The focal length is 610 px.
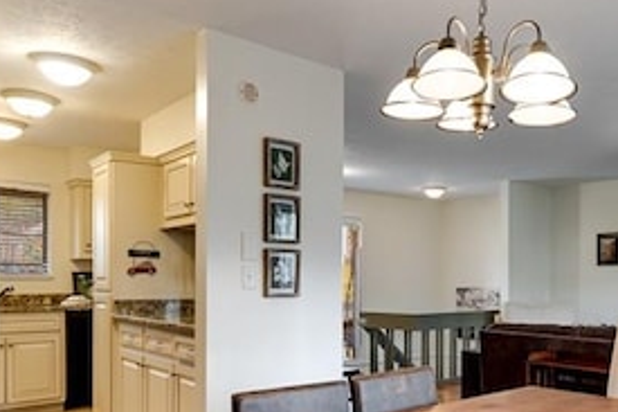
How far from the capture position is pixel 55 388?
5431 mm

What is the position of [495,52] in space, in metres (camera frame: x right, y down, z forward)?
(1.03, -0.81, 3.31)

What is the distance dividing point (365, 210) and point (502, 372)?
4.63 m

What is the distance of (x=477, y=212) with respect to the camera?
867 centimetres

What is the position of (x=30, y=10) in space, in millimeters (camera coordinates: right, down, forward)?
(-1239, -867, 3188)

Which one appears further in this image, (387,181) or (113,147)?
(387,181)

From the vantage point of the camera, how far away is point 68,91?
4380 mm

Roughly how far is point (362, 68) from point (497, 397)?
7.07 feet

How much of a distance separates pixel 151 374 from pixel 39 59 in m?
1.91

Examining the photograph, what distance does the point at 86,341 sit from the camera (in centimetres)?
565

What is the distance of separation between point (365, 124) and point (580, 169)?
2.94 m

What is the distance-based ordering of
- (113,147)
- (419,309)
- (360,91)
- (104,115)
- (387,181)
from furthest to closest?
(419,309), (387,181), (113,147), (104,115), (360,91)

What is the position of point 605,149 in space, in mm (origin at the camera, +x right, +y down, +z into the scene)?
(2759, -516, 5380)

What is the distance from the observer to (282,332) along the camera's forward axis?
326 cm

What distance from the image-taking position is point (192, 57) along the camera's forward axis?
12.0ft

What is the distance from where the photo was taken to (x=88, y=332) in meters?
5.66

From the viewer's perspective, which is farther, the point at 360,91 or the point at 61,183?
the point at 61,183

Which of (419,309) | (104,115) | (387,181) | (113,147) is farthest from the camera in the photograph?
(419,309)

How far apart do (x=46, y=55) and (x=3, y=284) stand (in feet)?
9.22

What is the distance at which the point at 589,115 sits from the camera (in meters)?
4.36

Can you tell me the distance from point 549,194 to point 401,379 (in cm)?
628

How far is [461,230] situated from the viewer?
8.88 meters
